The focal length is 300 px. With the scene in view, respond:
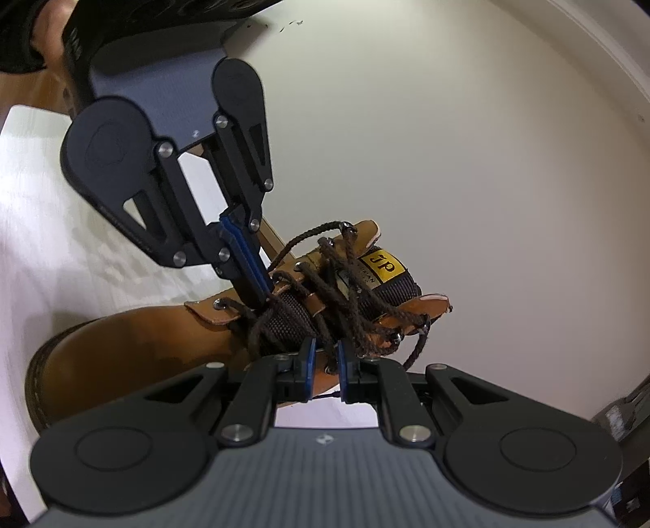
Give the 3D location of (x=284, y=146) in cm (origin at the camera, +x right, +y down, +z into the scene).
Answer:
(-31.1, -93.3, 196.7)

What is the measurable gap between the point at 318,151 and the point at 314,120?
0.233 metres

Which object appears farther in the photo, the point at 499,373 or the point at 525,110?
the point at 499,373

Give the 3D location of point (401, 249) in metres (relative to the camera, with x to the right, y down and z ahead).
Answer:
(0.447, -0.183, 1.812)

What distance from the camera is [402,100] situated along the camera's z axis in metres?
1.602

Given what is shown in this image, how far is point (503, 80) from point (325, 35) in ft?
4.149

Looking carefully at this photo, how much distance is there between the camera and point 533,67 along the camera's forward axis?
1.199 m

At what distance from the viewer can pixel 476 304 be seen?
169.0cm

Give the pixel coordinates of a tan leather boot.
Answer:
[142, 345]

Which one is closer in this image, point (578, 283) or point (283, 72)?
point (578, 283)

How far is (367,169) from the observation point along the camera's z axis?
179.0cm

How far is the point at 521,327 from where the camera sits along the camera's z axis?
159.6 cm

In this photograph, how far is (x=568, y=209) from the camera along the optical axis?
135.4 cm

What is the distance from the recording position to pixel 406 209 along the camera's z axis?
175.3cm

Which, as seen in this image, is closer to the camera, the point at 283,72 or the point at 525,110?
the point at 525,110

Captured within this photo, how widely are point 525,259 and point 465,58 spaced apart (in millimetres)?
1305

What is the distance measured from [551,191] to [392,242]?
1.066 m

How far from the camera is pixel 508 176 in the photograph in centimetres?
147.2
